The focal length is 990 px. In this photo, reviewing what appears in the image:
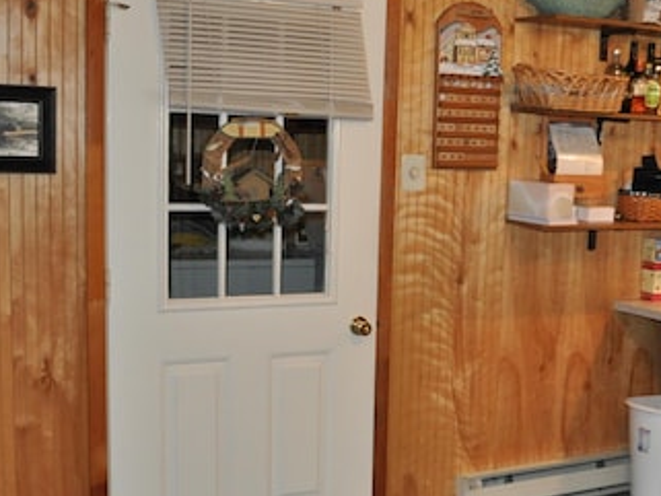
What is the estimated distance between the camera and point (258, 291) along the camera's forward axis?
345cm

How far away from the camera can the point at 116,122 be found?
321 centimetres

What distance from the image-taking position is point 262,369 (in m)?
3.47

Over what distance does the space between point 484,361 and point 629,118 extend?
3.63 ft

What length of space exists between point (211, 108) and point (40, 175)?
558mm

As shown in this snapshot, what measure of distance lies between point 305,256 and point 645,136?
1.60 metres

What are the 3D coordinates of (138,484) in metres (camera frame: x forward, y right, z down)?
(3.34, -0.63, 0.78)

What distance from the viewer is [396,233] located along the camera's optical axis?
3618 mm

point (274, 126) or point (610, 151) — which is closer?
point (274, 126)

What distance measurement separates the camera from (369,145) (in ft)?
11.5

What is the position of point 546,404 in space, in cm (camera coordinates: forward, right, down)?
(399, 89, 65)

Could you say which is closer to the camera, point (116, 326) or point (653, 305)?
point (116, 326)

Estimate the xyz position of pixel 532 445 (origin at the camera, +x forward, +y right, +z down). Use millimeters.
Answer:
(3974, 827, 813)

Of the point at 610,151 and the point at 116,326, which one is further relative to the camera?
the point at 610,151

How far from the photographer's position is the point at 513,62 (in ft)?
12.4

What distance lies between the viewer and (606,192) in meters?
4.03

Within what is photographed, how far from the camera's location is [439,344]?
3746 mm

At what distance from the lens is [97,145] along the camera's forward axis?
3185 millimetres

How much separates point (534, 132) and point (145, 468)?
1.91 meters

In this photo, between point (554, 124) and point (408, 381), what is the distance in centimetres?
117

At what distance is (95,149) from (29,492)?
3.63 ft
